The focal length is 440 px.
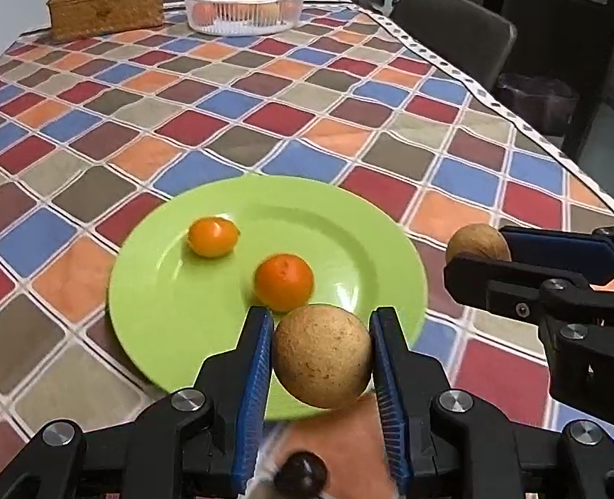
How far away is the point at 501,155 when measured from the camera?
474 millimetres

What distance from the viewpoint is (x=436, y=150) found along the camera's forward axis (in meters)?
0.471

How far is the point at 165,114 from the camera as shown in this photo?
1.638ft

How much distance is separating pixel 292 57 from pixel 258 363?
0.660 m

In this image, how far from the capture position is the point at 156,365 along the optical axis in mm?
241

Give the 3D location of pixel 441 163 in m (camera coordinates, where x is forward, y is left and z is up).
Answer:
(0.449, -0.145, 0.091)

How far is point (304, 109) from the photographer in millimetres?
524

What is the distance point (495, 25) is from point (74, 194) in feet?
2.195

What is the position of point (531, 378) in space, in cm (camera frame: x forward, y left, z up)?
(26.3, -15.2, -9.2)

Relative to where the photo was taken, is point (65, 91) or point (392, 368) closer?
point (392, 368)

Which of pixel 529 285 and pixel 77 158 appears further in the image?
pixel 77 158

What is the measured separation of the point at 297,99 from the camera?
21.34 inches

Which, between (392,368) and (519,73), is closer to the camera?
(392,368)

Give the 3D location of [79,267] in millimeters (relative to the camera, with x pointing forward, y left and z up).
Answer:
(315, 181, -18)

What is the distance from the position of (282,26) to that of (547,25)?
1.867 meters

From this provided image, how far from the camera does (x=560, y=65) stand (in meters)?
2.034

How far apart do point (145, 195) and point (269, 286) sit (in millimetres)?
180

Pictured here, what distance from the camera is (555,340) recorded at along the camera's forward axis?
94 mm

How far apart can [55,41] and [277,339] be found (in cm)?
96.1

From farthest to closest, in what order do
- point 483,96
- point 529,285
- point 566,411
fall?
point 483,96
point 566,411
point 529,285

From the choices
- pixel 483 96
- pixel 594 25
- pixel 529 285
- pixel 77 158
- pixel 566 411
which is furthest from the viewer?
pixel 594 25

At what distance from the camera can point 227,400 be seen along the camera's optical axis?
3.16 inches

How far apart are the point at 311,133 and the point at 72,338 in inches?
13.06
